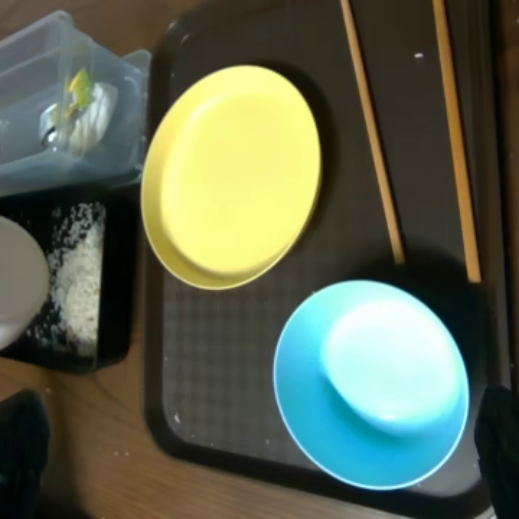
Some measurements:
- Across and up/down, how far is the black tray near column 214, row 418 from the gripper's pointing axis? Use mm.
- Left: 33 millimeters, down: 214 millimeters.
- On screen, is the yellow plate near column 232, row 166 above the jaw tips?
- Yes.
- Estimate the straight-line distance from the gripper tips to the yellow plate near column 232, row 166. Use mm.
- Approx. 326 millimeters.
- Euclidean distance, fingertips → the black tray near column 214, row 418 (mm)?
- Approx. 315 millimeters.
